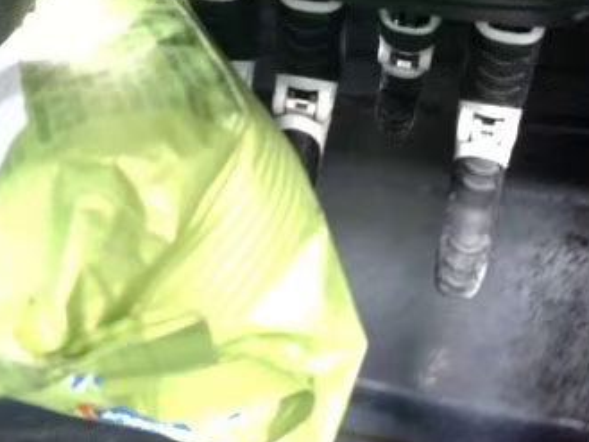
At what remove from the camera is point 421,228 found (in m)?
0.395

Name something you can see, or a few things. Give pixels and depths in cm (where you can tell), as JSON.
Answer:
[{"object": "oven floor", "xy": [525, 305], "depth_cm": 35.8}, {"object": "packet", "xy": [151, 233]}]

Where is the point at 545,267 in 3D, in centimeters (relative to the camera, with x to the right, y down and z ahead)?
(14.2, 2.9, 35.7)

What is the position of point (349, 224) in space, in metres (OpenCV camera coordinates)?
(0.035, 0.003, 0.415)

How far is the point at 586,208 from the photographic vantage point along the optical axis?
0.351 meters

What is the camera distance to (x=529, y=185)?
1.201 feet

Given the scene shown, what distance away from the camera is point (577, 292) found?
34.6cm

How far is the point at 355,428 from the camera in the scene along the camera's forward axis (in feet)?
1.169

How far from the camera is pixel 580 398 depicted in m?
0.332

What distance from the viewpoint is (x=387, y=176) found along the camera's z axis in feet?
1.343

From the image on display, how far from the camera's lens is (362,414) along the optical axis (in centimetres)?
36.9

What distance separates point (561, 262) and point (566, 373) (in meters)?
0.063
